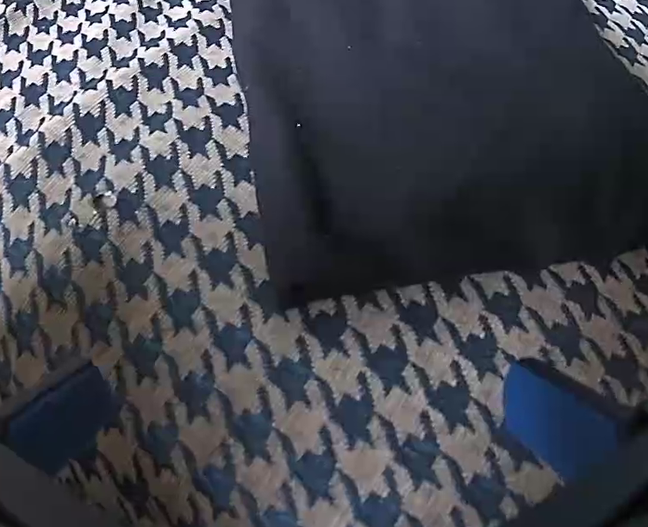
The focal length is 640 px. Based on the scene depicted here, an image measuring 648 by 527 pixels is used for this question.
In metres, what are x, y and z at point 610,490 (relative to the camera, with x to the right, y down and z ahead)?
(0.035, 0.028, 0.070)

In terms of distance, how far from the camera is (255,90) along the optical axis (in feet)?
0.883

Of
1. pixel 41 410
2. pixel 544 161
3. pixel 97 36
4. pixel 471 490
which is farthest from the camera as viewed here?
pixel 97 36

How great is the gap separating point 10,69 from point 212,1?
12.0 centimetres

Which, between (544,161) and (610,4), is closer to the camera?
(544,161)

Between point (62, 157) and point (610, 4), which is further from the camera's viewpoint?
point (610, 4)

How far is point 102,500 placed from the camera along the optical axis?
189mm

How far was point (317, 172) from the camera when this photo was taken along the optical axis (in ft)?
0.808

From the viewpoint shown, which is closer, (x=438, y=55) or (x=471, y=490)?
(x=471, y=490)

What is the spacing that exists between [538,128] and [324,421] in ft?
0.480

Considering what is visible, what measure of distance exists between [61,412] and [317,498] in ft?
0.312

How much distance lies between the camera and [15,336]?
0.227 meters

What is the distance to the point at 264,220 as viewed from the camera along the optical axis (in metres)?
0.237

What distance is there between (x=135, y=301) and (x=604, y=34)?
0.961 ft

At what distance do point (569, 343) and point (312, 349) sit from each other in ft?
0.295

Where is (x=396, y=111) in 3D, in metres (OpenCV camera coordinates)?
(0.030, -0.062, 0.259)

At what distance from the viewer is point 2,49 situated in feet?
1.016

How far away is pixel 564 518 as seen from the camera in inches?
2.58

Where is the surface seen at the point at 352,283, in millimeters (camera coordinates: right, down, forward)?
(10, 7, 225)

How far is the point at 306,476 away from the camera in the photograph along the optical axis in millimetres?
192

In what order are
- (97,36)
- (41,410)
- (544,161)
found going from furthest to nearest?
(97,36) > (544,161) > (41,410)

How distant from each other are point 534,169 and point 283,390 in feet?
0.424

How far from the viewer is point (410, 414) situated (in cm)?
20.2
